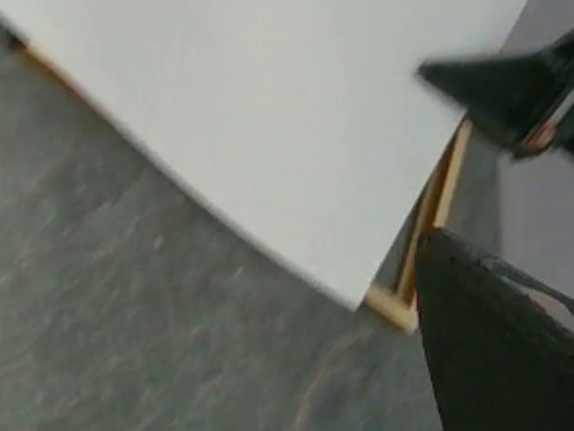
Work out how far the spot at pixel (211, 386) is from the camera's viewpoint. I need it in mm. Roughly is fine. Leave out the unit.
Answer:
584
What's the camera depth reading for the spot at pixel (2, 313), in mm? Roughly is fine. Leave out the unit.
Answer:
452
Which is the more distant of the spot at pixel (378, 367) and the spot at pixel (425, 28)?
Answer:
spot at pixel (378, 367)
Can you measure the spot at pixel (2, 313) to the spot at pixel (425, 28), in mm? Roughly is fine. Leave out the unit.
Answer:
352
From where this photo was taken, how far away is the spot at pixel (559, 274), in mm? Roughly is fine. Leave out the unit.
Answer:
902
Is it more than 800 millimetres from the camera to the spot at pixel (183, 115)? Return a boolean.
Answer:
false
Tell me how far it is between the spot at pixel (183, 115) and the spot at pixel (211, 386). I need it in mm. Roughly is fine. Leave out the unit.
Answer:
186
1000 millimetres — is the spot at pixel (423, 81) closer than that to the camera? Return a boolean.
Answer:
true
